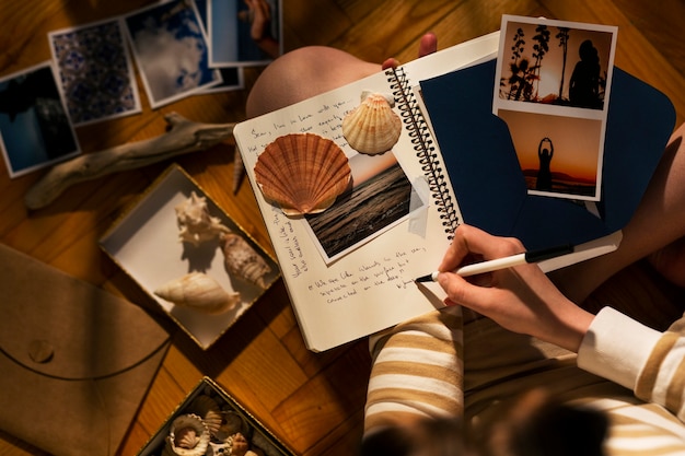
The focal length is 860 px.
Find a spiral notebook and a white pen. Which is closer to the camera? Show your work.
Spiral notebook: at (359, 245), depth ≈ 75.2 cm
White pen: at (504, 262), depth ≈ 65.9 cm
Comparison: 65.9 < 75.2
Answer: white pen
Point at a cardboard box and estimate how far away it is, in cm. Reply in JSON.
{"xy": [181, 258], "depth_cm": 93.2}
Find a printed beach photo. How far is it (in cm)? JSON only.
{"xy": [556, 101], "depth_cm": 75.7}
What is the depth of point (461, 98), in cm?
75.7
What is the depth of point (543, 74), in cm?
75.7
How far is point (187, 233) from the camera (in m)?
0.908
